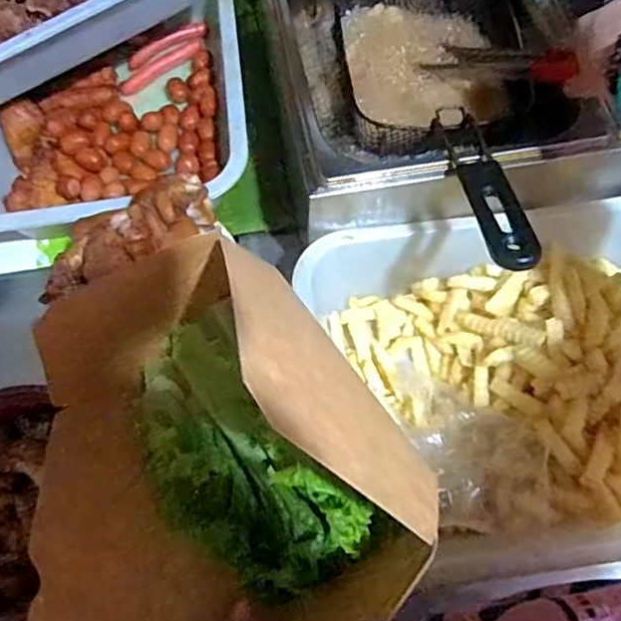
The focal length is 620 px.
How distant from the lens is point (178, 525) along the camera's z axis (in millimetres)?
357

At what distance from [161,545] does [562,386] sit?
0.344m

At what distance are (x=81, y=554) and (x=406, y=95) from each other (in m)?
0.532

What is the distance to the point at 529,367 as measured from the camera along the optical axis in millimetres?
543

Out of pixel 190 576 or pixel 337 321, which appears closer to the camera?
pixel 190 576

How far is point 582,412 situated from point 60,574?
399 mm

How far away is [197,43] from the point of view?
0.751 metres

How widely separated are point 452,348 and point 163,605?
36.4cm

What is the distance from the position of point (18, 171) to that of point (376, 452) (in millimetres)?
545

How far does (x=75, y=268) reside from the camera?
52.8cm

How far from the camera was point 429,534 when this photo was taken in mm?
289

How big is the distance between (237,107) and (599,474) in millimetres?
463

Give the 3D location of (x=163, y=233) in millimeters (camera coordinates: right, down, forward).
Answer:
(-122, -64, 507)

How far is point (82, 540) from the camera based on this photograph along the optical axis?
32.0 cm

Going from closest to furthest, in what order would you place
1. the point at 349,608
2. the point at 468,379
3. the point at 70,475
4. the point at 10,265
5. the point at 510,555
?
the point at 70,475 < the point at 349,608 < the point at 510,555 < the point at 468,379 < the point at 10,265

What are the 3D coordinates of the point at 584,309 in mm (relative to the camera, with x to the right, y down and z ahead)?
(238, -3, 555)

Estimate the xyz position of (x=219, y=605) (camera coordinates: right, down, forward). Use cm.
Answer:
(-5.0, 15.9, 34.9)

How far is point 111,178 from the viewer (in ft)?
2.187

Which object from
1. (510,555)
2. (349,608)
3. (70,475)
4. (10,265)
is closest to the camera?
(70,475)

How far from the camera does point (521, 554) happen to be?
50.2 cm

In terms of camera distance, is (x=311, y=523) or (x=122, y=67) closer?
(x=311, y=523)

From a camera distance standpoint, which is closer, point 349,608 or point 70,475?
point 70,475

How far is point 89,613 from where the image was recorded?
0.306 meters
